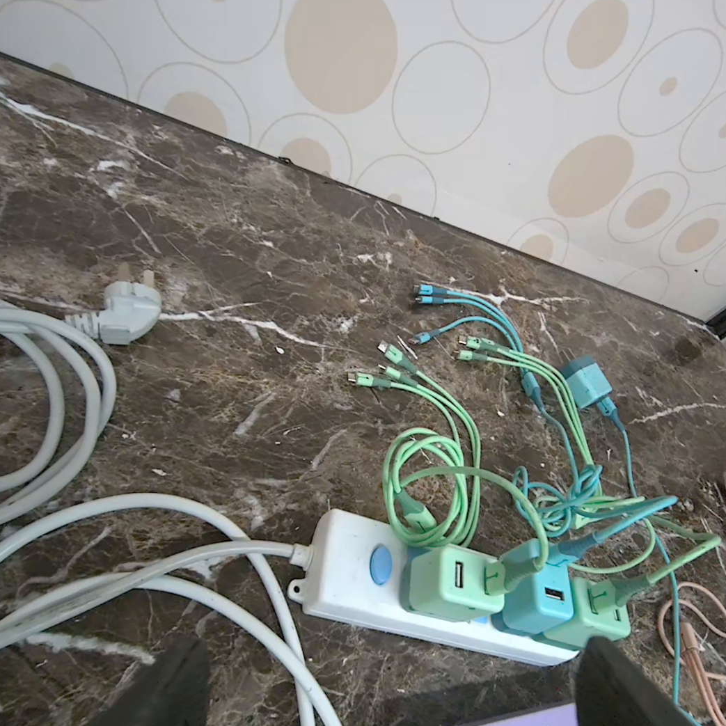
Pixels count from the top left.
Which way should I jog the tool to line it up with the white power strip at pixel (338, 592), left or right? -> Pretty sure it's left.
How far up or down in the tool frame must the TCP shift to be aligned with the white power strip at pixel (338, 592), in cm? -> Shift 11.2 centimeters down.
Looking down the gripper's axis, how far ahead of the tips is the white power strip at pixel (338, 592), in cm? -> 12.0 centimeters forward.
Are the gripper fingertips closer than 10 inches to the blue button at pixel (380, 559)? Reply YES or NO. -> YES
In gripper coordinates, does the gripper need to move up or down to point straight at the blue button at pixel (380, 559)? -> It's down.
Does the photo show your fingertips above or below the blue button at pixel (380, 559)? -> In the photo, the fingertips are below the blue button at pixel (380, 559).
